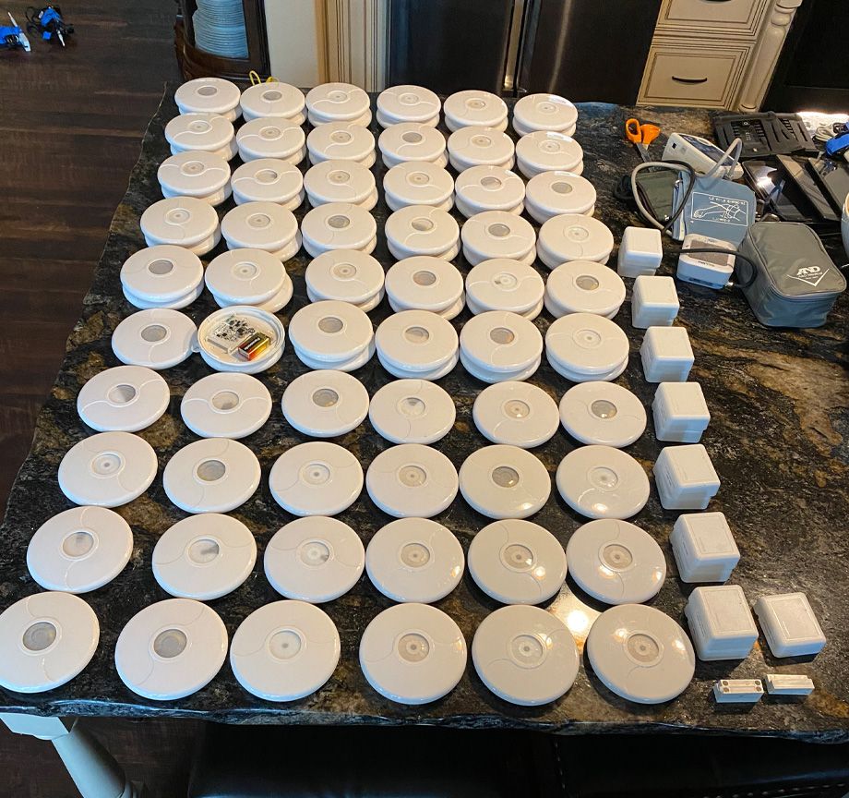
**Question:** Set the gripper width for the round white sensor disc located at [171, 649]: how wide is it?
**Answer:** ~0.13 m

**Question:** How long is the stack of white discs located at [249, 280], as best you can tell?
**Answer:** ~0.12 m

**Question:** Could you tell me the width of the gray carrying case?
**Answer:** ~0.16 m

**Question:** Between the round white sensor disc located at [171, 649] and the stack of white discs located at [249, 280], which is at greater depth?
**Answer:** the stack of white discs

